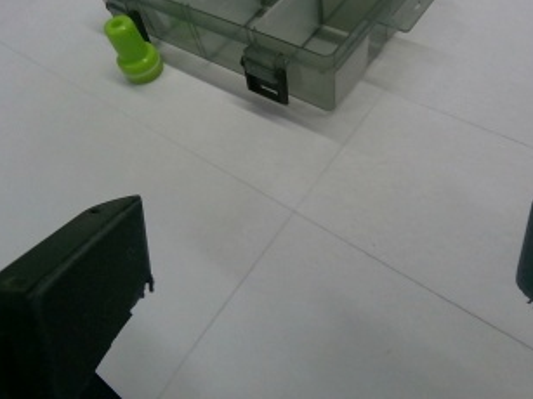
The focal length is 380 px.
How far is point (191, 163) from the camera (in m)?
0.211
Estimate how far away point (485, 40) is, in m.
0.231
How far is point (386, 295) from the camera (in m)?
0.164
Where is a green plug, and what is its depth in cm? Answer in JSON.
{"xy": [139, 59], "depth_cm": 23.6}
